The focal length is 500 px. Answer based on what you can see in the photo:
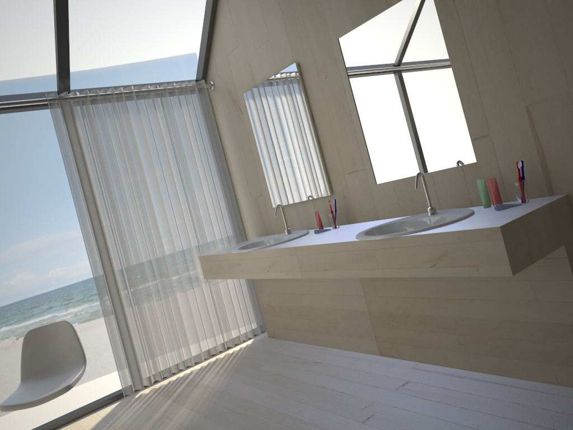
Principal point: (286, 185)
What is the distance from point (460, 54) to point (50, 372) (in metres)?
2.80

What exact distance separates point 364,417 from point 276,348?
1392 mm

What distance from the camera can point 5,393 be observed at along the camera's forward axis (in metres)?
11.6

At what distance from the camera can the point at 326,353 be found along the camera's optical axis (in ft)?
10.4

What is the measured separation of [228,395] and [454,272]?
5.51ft

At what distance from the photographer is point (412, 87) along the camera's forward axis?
2514mm

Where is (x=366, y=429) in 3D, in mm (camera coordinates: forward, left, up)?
(2126, -345, -1049)

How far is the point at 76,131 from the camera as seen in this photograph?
3.34 meters

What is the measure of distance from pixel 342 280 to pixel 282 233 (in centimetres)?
64

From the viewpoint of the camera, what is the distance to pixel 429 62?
2408 mm

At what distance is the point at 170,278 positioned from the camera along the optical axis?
11.7 feet

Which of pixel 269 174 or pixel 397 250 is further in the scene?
pixel 269 174

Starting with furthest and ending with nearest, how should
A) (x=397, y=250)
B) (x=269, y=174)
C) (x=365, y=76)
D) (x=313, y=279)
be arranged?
(x=269, y=174) > (x=313, y=279) > (x=365, y=76) > (x=397, y=250)

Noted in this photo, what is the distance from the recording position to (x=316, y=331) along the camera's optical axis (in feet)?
11.0

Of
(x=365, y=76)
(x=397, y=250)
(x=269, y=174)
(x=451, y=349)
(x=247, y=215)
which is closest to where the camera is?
(x=397, y=250)

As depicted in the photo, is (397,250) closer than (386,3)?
Yes

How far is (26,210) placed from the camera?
484 inches

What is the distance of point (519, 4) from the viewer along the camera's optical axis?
202 centimetres

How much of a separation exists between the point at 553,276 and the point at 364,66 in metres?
1.42

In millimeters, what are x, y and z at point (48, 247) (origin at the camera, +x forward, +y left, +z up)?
(12412, 5966, -1551)

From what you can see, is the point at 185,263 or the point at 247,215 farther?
the point at 247,215

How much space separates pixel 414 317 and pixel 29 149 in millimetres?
12298

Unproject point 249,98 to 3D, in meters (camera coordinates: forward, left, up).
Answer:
(3.61, 0.27, 0.63)
